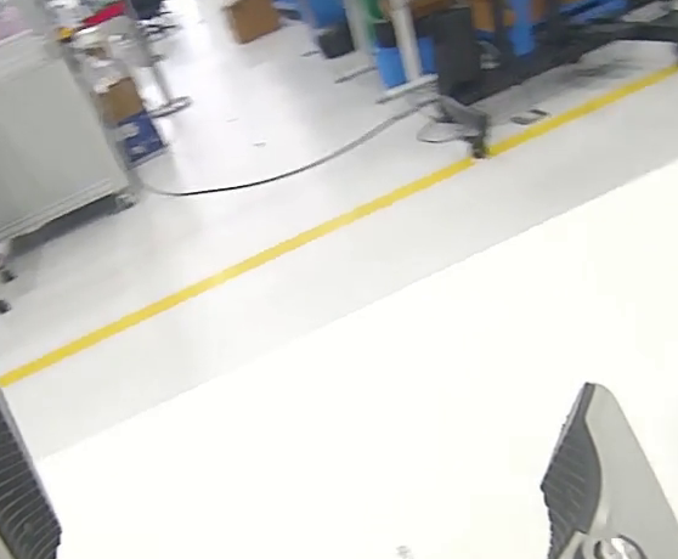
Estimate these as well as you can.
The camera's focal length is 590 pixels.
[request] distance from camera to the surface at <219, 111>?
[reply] 4.09 m
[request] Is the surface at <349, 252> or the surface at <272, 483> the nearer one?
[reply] the surface at <272, 483>
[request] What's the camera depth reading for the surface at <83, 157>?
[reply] 2.91 m
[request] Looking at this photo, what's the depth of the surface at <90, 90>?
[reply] 3.02 m
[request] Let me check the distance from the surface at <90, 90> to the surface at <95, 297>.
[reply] 1.27 m
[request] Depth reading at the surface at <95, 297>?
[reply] 2.34 m
